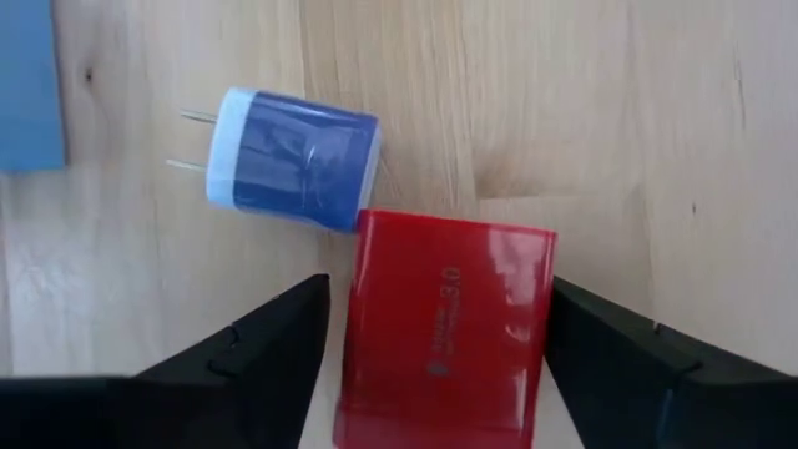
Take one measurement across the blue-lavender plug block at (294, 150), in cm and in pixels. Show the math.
Actual size ≈ 2.6 cm
Edge pixels: (280, 215), (305, 101)
Size in the image = √((305 − 280)² + (215 − 101)²) = 117 px
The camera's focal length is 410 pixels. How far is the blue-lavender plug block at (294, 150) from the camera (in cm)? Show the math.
Distance from the camera = focal length × actual size ÷ size in the image = 410 × 2.6 ÷ 117 = 9.1 cm
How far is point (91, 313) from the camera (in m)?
0.119
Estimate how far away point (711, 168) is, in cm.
11.3
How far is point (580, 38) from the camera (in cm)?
11.4
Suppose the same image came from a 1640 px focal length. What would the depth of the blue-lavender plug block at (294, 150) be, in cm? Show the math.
Distance from the camera = focal length × actual size ÷ size in the image = 1640 × 2.6 ÷ 117 = 36.4 cm
